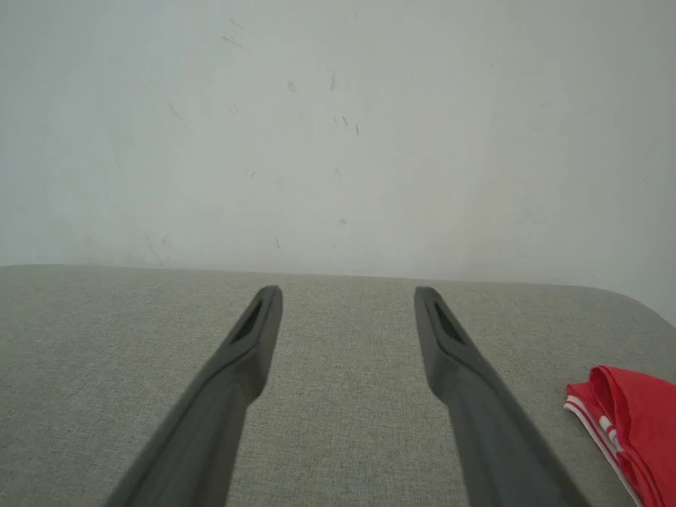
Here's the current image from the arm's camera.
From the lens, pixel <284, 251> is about 658 millimeters away.
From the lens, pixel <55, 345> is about 360 millimeters away.
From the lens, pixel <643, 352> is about 330 millimeters away.
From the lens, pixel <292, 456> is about 247 millimeters away.
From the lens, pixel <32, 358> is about 341 millimeters away.
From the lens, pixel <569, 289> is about 458 millimeters away.
